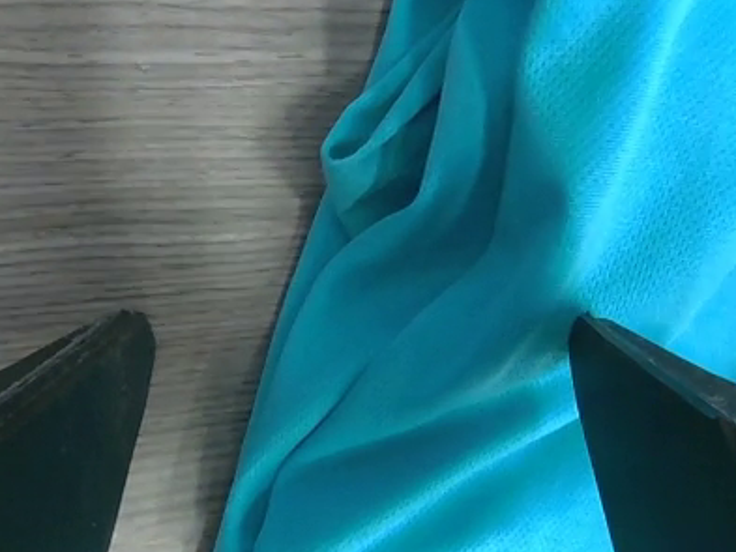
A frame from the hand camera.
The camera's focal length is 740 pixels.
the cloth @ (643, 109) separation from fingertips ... 7.1 centimetres
